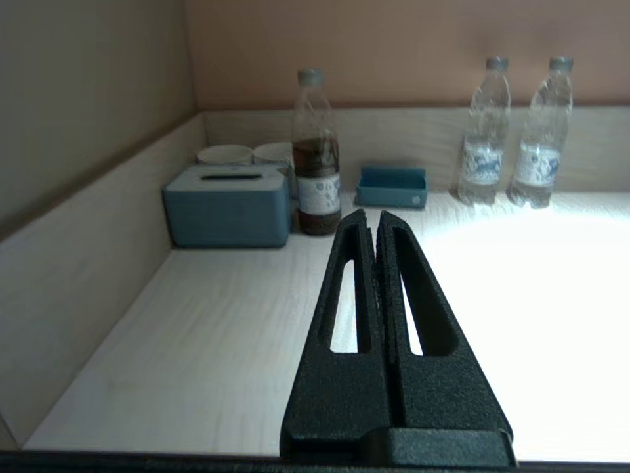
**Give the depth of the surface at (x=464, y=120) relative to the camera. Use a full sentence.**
The z-distance from the camera to the surface at (x=464, y=120) is 70.5 cm.

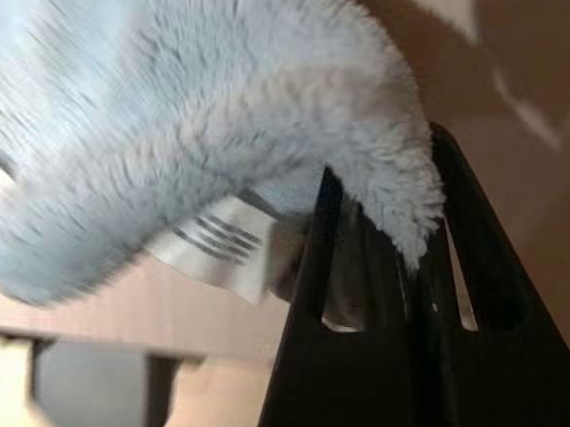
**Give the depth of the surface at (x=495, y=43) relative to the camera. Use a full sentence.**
The z-distance from the camera to the surface at (x=495, y=43) is 20.0 cm.

